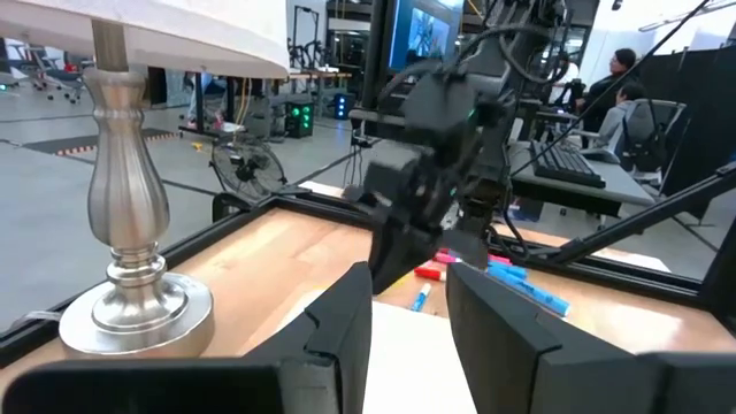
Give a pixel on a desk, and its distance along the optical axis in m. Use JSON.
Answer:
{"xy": [630, 189], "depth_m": 0.886}

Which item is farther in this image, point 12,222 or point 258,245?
point 12,222

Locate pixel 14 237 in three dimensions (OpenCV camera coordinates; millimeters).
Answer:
(-1975, 149, 2042)

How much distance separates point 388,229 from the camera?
38.5 centimetres

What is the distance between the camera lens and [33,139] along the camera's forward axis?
139.67 inches

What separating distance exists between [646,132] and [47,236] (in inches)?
162.74

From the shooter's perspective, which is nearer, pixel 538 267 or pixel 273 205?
pixel 538 267

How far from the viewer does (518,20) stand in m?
0.463

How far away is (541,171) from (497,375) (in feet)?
3.028

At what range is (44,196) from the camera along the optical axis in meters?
2.569

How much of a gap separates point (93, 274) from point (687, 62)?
4.482 meters

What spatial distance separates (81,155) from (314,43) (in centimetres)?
322.7

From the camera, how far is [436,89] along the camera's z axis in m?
0.340

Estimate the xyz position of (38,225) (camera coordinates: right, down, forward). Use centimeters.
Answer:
(-197.6, 9.1, 218.9)

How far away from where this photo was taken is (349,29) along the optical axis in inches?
211.27

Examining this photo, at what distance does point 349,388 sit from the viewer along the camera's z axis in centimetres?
6.8

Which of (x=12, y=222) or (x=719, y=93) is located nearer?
(x=12, y=222)

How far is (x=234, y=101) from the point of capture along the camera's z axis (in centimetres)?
460.4
